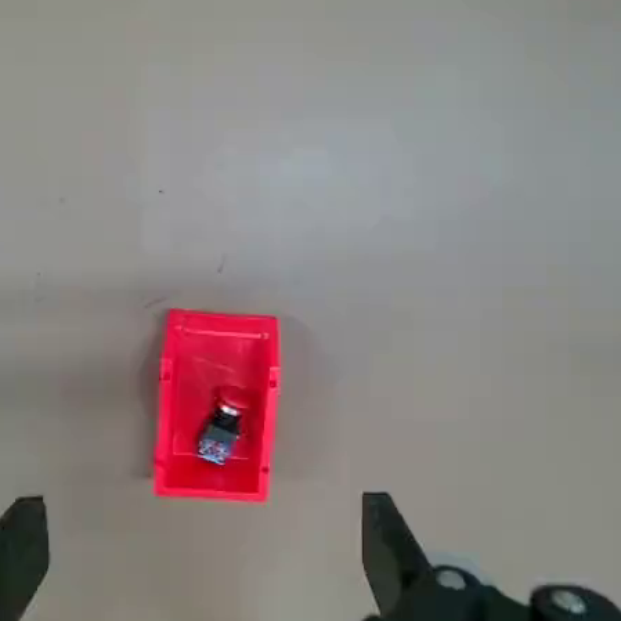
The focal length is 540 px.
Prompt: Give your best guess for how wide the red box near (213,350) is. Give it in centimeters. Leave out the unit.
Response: 11.4

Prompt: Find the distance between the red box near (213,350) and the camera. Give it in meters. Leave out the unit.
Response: 0.571

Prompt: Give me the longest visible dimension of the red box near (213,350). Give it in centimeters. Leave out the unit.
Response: 18.4

